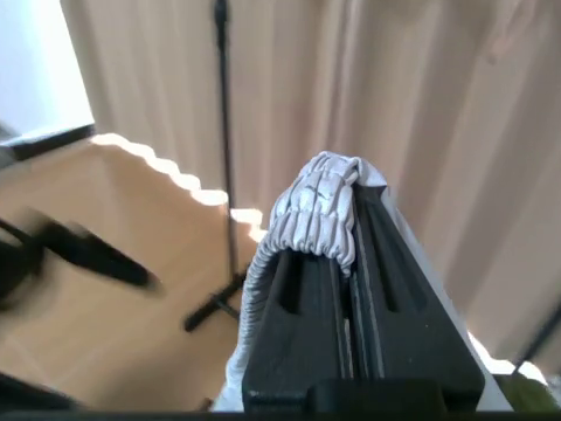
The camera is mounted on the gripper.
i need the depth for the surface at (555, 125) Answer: Maybe 26.7 in.
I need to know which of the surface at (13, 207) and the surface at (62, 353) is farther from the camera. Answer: The surface at (13, 207), it's more distant.
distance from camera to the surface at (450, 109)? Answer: Estimated at 30.4 in.
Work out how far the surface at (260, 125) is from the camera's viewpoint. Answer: 43.0 in, roughly.
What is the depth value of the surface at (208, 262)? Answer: The surface at (208, 262) sits about 50.3 in away.
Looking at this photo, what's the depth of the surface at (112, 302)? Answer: I'd say 46.0 in.
